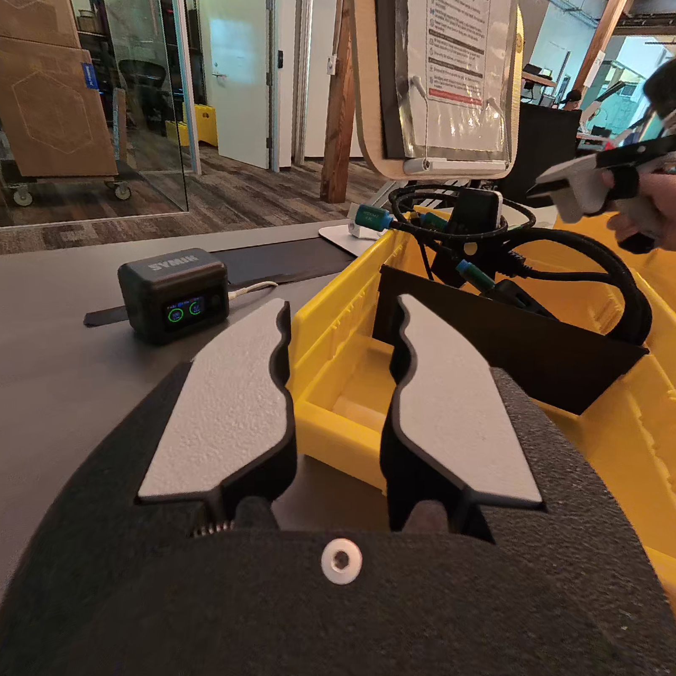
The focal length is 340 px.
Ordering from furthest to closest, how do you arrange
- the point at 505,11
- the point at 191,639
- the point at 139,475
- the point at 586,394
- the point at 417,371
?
1. the point at 505,11
2. the point at 586,394
3. the point at 417,371
4. the point at 139,475
5. the point at 191,639

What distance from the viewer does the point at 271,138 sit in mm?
3992

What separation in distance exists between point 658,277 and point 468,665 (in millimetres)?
620

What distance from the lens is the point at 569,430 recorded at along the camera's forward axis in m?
0.26

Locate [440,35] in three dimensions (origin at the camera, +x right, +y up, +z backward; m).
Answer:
(0.119, 0.352, -0.374)

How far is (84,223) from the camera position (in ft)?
7.29

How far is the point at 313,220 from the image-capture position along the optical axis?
281.5cm

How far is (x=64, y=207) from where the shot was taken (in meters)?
2.41

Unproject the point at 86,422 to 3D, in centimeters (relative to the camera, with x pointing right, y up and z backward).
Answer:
(-15.9, -5.3, -22.1)

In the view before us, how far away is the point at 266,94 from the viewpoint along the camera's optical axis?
3710 millimetres

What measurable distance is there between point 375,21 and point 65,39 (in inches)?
107.83

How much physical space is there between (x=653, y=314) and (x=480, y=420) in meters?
0.25

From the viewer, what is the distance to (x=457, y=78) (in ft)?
1.34

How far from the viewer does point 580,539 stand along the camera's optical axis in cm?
5.7

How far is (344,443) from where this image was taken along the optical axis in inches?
6.78

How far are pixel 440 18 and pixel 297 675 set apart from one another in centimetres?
53.4

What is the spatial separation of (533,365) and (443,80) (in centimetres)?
36.3

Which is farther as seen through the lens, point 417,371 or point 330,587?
point 417,371

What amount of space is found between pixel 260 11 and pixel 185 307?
14.916 feet

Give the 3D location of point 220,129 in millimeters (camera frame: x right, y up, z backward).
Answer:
(-1521, 2724, -4328)

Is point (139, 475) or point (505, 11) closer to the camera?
point (139, 475)

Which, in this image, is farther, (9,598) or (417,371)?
(417,371)

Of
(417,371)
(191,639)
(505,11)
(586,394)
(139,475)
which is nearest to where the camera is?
(191,639)
